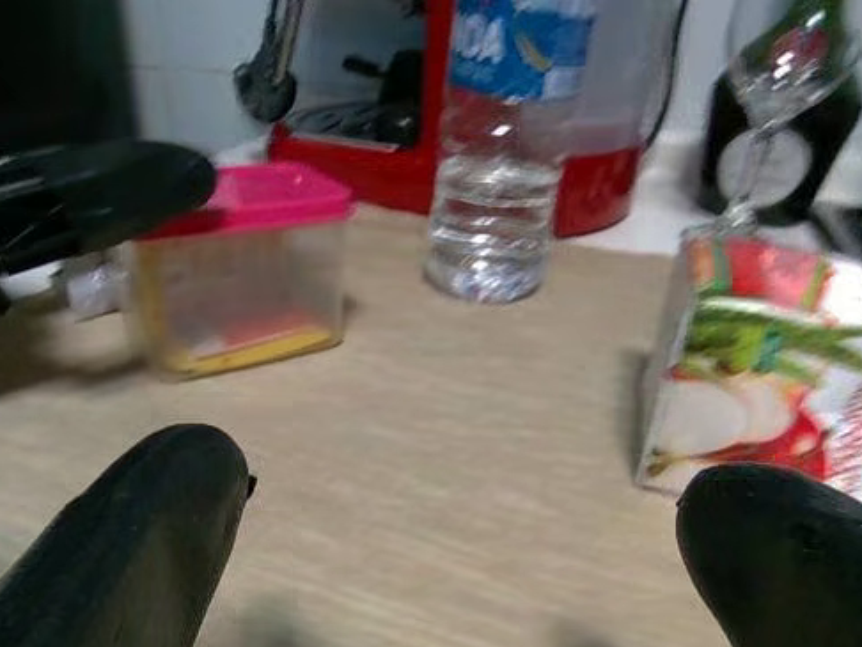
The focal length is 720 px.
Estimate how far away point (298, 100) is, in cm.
51.8
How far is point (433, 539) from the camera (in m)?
0.202
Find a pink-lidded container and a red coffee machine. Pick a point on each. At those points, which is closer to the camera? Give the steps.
Pink-lidded container: at (238, 291), depth ~ 25.7 cm
Red coffee machine: at (376, 146), depth ~ 45.2 cm
Compare the depths: 25.7 < 45.2
Answer: pink-lidded container
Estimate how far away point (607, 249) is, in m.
0.411
